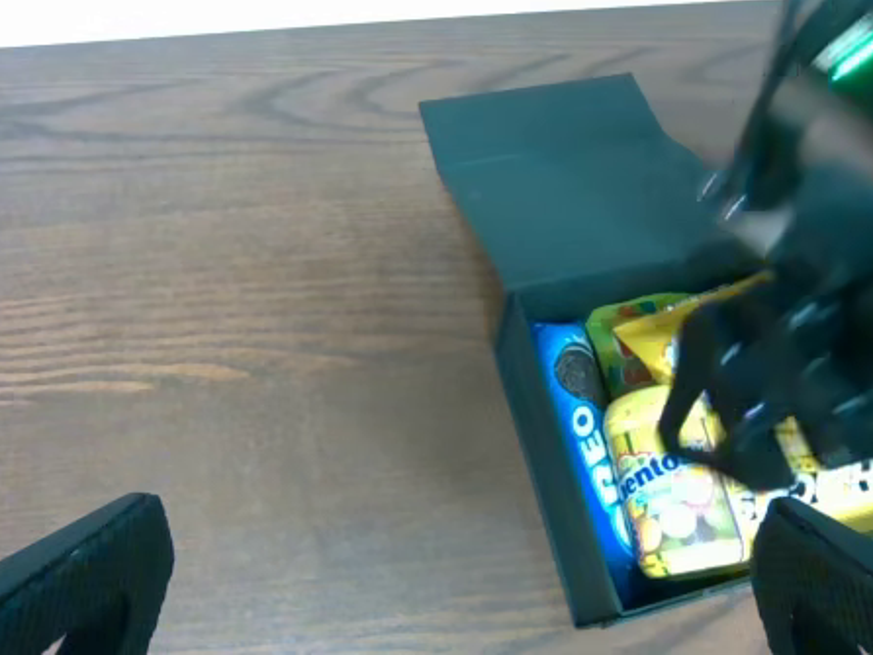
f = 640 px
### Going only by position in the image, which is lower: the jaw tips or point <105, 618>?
In the image, point <105, 618> appears lower than the jaw tips.

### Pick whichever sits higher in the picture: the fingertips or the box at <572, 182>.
The box at <572, 182> is higher in the picture.

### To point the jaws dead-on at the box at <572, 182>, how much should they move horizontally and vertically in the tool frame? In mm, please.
It's 89 mm right and 59 mm down.

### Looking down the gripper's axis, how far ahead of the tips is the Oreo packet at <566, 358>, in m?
0.265 m or so.

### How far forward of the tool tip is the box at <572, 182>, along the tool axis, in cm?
40.9 cm in the pointing direction.

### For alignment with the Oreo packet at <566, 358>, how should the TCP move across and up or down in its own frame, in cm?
You'd move 6.8 cm right and 12.9 cm down.

